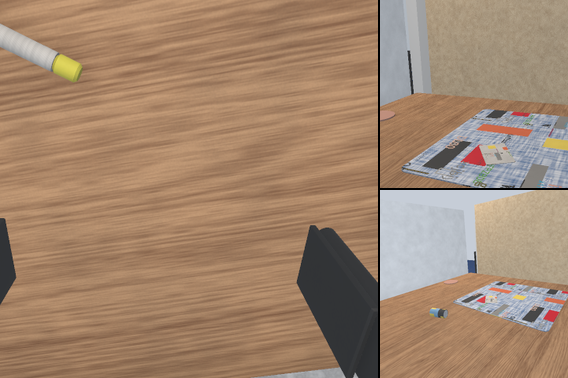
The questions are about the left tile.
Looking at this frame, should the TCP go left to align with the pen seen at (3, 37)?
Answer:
yes
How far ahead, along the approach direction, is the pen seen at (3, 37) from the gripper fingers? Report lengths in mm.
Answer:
approximately 43 millimeters
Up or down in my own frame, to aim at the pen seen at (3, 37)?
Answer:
up
